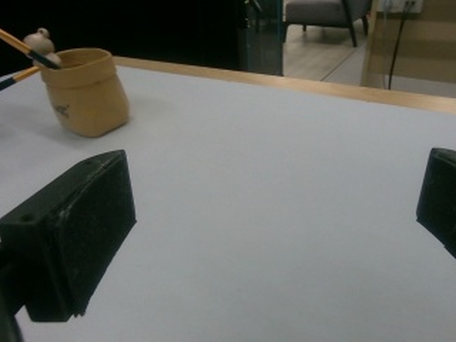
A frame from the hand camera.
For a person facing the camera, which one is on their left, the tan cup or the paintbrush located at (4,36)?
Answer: the tan cup
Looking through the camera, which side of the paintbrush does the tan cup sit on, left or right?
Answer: right
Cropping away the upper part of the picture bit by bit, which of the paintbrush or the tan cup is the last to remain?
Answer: the tan cup
